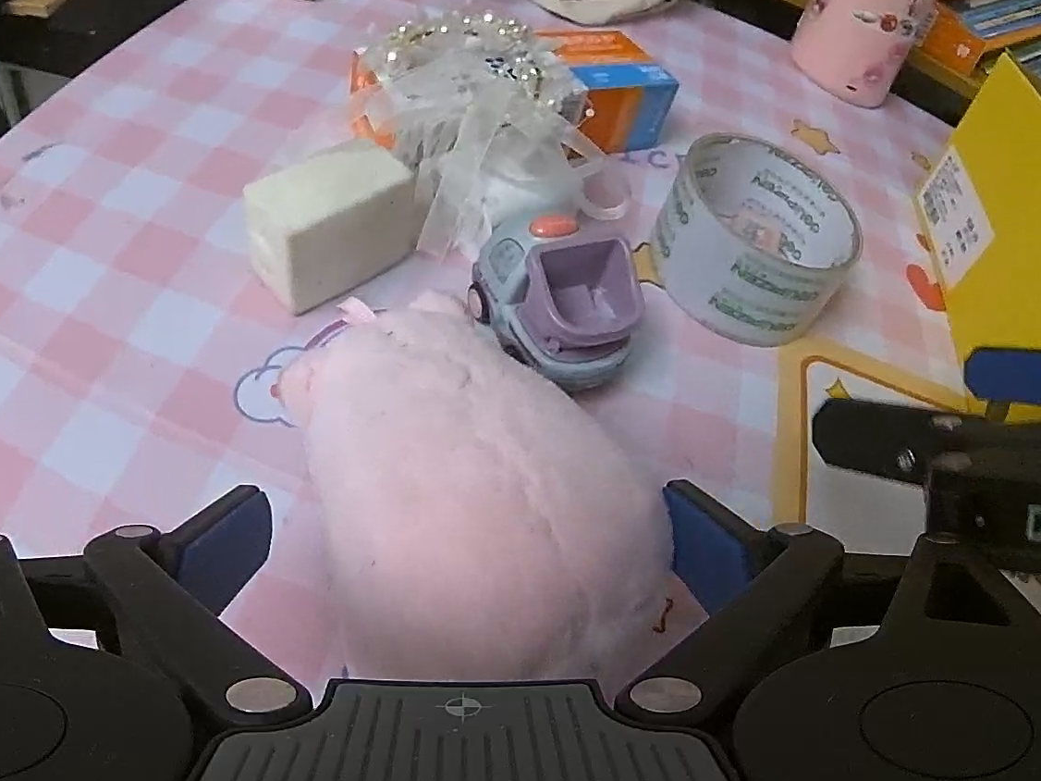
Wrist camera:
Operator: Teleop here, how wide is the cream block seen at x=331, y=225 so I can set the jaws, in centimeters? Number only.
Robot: 6.3
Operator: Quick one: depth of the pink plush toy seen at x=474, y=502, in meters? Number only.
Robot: 0.127
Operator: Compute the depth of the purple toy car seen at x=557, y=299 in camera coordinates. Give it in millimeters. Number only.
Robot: 224
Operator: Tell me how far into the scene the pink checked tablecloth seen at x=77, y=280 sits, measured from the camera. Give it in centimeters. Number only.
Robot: 23.1
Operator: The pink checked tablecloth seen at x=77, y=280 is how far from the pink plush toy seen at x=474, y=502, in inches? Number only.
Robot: 7.4
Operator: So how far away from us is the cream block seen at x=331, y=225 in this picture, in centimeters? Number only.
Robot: 21.8
